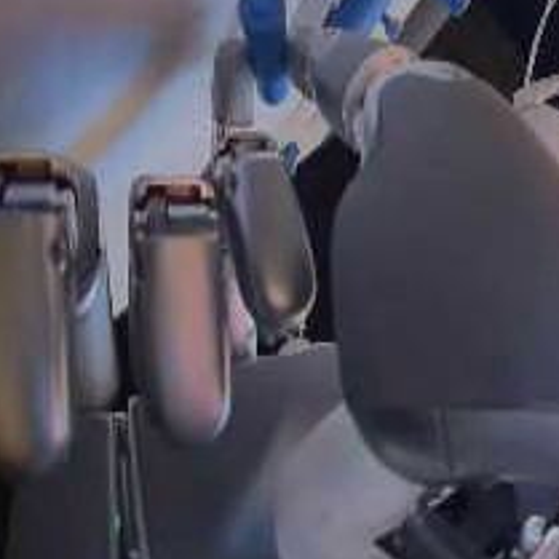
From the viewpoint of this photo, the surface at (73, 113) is 10 cm away.
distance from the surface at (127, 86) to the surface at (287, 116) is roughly 18 cm
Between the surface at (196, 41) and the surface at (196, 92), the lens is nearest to the surface at (196, 41).
